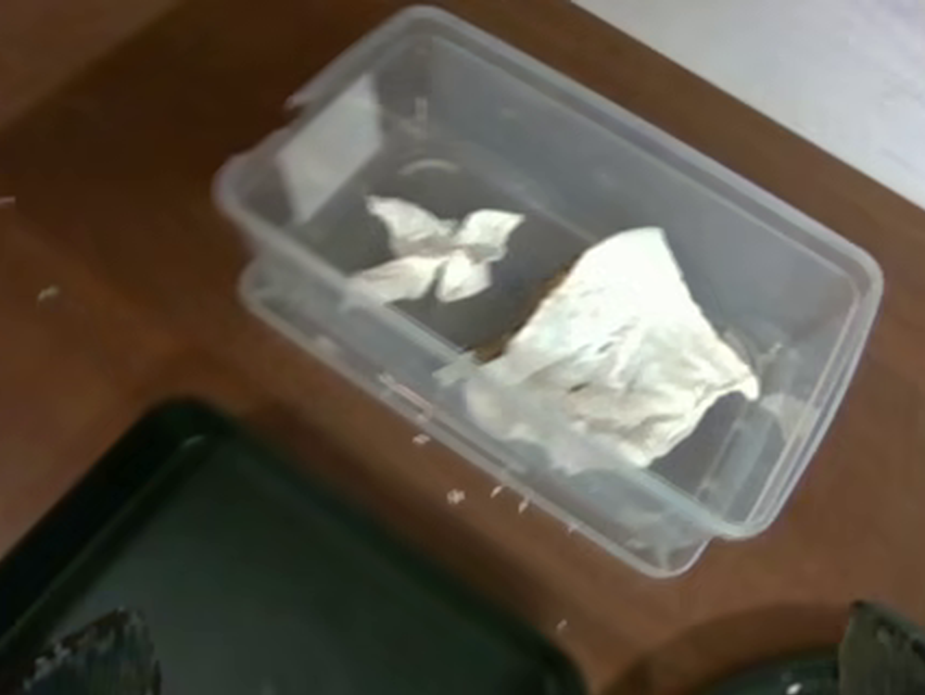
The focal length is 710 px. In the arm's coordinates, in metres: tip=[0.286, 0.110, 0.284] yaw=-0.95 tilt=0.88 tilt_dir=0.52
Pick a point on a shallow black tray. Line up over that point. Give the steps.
Shallow black tray: at (355, 674)
Where the gripper would land: (435, 689)
Offset right in the image ~ -0.042 m
Offset up in the image ~ 0.007 m
Image right, in the arm's axes = (cos(yaw), sin(yaw)) = (cos(-0.95), sin(-0.95)) = (0.582, -0.813)
Image up, in the arm's axes = (-sin(yaw), cos(yaw)) = (0.813, 0.582)
Move = offset right * image right + offset up * image up = -0.042 * (0.582, -0.813) + 0.007 * (0.813, 0.582) = (-0.019, 0.038) m
Target = tip + move = (0.286, 0.110) + (-0.019, 0.038) = (0.267, 0.148) m
Distance to move = sqrt((-0.019)**2 + 0.038**2) = 0.042 m
Lined up to begin with (within 0.02 m)? 0.042 >= 0.02, so no
